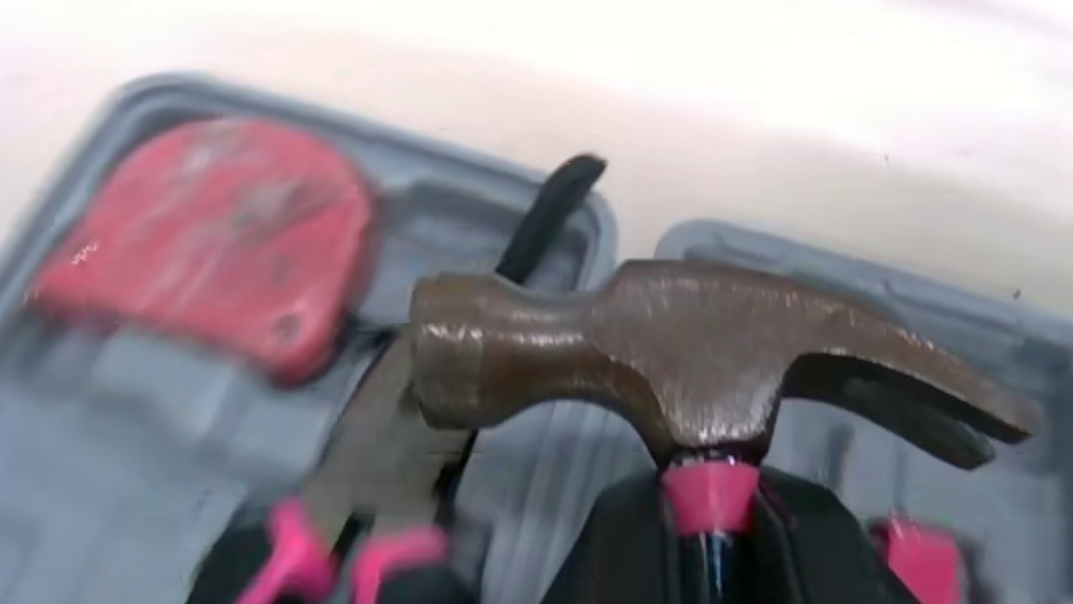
Input: How wide does the red tape measure measure? (Unit: cm)
Output: 6.1
Input: I need to know which is nearer the camera, the red tape measure or the hammer.
Output: hammer
Input: how far away is the hammer from the red tape measure
(Unit: cm)
Output: 13.2
Input: the depth at the pliers? (Unit: cm)
Output: 15.0
